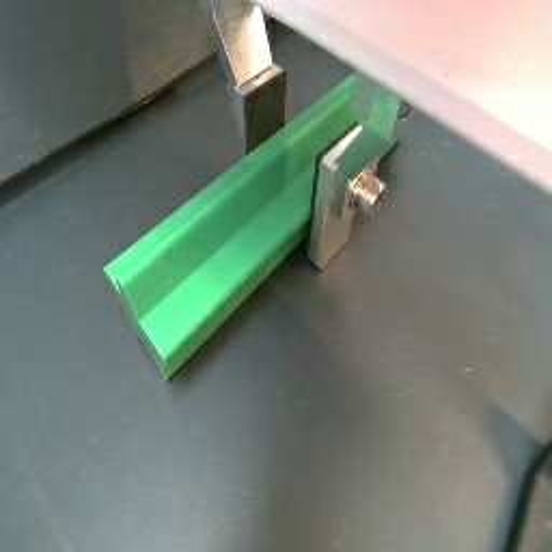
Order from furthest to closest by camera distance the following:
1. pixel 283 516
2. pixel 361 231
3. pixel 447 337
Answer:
pixel 361 231 → pixel 447 337 → pixel 283 516

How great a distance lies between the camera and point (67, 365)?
0.384 feet

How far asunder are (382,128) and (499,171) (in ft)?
0.321

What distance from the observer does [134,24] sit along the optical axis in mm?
176

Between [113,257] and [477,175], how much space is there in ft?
0.576

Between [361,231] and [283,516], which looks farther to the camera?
[361,231]

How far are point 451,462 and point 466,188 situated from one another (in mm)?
105

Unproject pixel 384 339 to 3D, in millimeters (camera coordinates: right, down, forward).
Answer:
(43, 17, 125)

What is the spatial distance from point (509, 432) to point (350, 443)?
0.174 feet

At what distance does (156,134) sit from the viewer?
7.01 inches

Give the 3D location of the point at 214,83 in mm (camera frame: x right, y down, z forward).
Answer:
(-33, -88, 203)

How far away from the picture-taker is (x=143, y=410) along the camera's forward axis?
110 mm

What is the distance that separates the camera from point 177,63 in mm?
191

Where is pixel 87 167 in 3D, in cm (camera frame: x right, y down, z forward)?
(-9.0, -4.1, 16.5)

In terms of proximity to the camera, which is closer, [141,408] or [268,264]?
[141,408]

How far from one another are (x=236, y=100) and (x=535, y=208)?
0.146 metres

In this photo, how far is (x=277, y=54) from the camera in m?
0.220

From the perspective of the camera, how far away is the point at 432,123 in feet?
0.621

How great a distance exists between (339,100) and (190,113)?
0.270 feet

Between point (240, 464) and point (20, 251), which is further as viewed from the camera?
point (20, 251)

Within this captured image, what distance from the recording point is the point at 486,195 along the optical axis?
16.3 centimetres

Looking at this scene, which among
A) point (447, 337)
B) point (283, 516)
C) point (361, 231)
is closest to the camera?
point (283, 516)

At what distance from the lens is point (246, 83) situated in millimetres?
141
